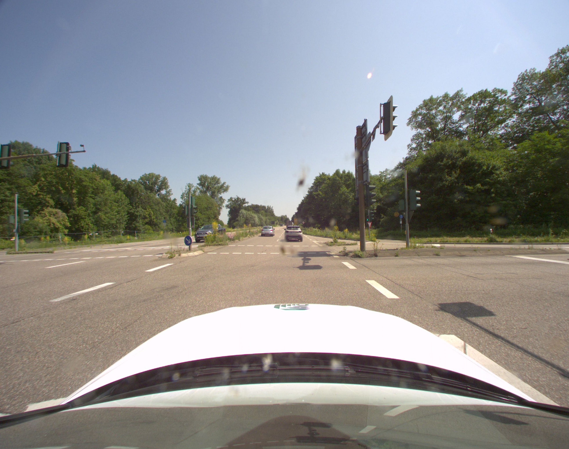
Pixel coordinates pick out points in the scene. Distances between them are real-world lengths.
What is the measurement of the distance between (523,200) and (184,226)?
230ft

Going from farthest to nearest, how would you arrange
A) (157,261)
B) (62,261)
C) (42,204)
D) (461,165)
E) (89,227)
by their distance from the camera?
(42,204), (89,227), (461,165), (62,261), (157,261)

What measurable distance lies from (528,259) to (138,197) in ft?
300

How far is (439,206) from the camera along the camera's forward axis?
2431cm

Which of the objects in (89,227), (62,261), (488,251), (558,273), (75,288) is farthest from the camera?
(89,227)

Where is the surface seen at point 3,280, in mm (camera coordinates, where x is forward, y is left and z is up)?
(6964, 9317, -1846)

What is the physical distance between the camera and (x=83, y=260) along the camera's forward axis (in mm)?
11419

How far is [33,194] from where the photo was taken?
4799cm

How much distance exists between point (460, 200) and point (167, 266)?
1097 inches

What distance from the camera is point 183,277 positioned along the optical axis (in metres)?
6.45

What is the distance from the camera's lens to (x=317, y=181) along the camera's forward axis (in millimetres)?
55935

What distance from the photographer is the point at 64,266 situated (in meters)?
9.67

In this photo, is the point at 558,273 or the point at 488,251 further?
the point at 488,251

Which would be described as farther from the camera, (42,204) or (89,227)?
(42,204)

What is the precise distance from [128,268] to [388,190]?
39370 mm

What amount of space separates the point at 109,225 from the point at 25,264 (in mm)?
54187

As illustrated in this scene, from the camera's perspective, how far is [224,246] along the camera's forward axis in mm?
15966

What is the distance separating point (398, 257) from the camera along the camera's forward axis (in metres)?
10.0

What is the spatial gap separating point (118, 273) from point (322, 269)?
6.95 meters

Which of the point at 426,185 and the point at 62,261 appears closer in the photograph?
the point at 62,261

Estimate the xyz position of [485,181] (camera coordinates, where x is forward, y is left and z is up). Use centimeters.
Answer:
(2218, -2049, 430)

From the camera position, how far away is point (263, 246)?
1627 centimetres

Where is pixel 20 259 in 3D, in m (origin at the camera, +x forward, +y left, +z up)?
(13.15, 16.57, -2.23)
